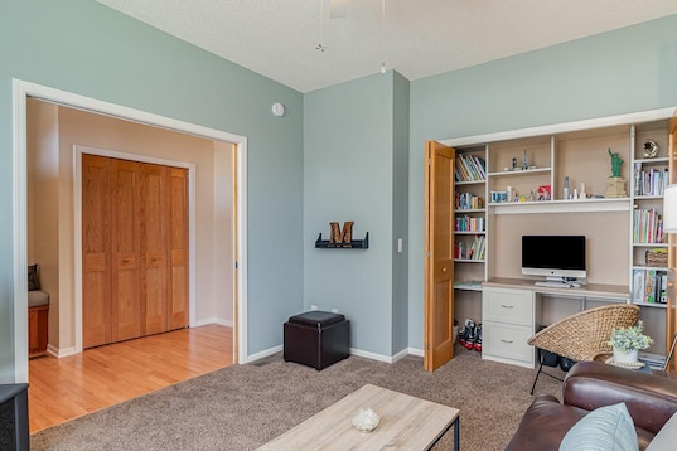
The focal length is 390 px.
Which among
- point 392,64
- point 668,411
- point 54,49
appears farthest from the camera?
point 392,64

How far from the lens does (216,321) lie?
5.29 metres

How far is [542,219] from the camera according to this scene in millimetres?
3845

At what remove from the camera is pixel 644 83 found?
2.97 metres

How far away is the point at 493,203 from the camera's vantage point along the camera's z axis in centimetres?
383

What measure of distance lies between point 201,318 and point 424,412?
4107 mm

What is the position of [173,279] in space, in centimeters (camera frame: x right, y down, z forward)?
(-210, 69, 491)

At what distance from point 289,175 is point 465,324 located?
2.50m

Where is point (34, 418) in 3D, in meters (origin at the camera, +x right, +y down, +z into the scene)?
(-2.01, 1.28, 2.53)

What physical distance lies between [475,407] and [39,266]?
4.46m

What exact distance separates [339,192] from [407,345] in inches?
68.9

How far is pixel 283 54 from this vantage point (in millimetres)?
3429

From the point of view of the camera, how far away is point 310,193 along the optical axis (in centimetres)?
429

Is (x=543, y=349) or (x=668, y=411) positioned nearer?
(x=668, y=411)

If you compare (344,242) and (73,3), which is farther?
(344,242)

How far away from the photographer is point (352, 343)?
12.9 feet

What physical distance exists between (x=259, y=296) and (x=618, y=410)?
312cm

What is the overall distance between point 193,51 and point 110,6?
0.65m

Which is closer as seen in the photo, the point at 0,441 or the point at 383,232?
the point at 0,441

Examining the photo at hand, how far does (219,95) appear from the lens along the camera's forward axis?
3.47 meters

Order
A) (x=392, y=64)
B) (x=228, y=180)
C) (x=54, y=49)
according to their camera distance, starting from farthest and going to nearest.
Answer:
1. (x=228, y=180)
2. (x=392, y=64)
3. (x=54, y=49)

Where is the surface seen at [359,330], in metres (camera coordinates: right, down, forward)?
(0.22, 1.07, 3.88)

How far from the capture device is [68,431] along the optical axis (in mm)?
2352
